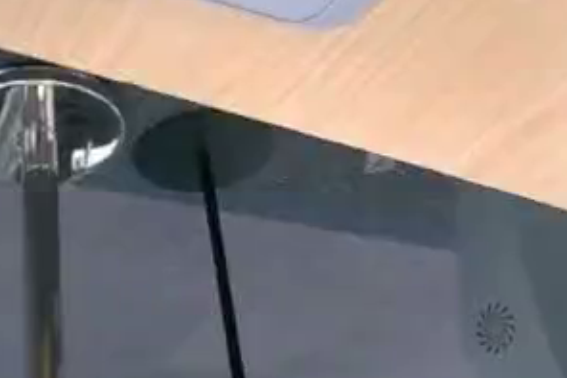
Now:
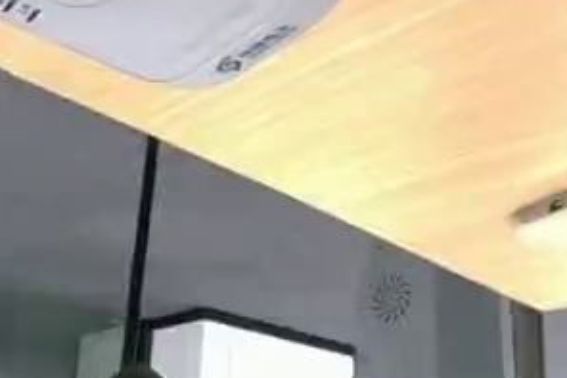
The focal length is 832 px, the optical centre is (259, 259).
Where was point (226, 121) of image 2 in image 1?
[351, 88]
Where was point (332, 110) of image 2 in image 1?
[459, 36]
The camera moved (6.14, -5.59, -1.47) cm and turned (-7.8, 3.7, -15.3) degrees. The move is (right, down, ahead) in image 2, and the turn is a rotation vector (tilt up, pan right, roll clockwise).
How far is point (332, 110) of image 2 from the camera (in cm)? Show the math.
Match in image 1: (459, 36)
Lens distortion: small
Without the rotation = (459, 36) rotated by (7.8, -3.7, 15.3) degrees = (479, -28)
Parallax in x = 479 - 332 = 147 px
Pixels from centre = 479 - 259 = 220 px
Depth = (focal length * move right - pixels from centre * move ahead) / parallax = (832 * 6.14 - 220 * (-1.47)) / 147 = (5108.48 - (-323.4)) / 147 = 5431.88 / 147 = 37.0 cm
